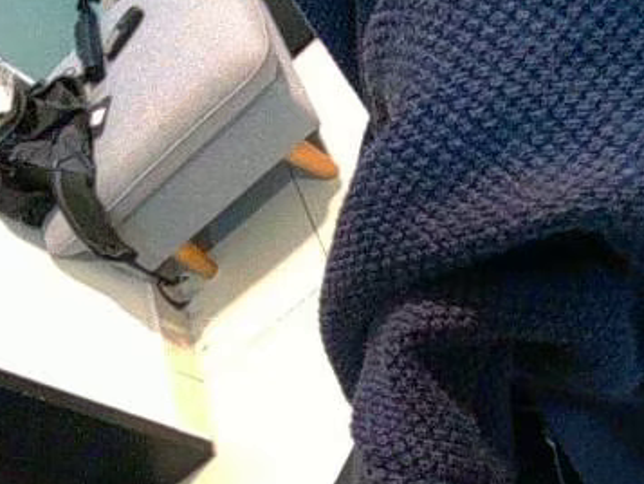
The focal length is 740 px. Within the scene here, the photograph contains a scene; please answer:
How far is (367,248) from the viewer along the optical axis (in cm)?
6.8

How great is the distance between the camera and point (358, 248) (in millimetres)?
68

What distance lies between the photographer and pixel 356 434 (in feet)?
0.22

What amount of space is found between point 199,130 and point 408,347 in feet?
3.84

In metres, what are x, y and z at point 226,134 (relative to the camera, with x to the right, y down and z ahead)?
(-0.153, -0.174, 1.236)

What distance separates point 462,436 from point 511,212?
21mm

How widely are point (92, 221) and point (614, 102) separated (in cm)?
123.6

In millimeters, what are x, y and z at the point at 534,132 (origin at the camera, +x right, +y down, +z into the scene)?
(18, -9, 61)

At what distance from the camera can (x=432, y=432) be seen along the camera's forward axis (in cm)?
6.5

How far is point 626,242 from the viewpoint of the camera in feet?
0.20

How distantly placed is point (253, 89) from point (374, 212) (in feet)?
3.79

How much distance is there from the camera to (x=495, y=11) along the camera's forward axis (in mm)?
62

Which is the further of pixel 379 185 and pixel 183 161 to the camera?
pixel 183 161

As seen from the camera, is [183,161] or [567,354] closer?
[567,354]

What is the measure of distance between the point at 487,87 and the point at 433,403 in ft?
0.09

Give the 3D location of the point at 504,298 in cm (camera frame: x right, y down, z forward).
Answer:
(1.7, 0.5, 6.6)

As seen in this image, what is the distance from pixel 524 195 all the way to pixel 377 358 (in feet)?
0.07

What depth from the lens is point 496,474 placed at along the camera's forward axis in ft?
0.22

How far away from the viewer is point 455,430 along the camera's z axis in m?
0.07

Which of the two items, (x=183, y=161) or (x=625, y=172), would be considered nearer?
(x=625, y=172)

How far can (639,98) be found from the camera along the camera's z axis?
2.36 inches
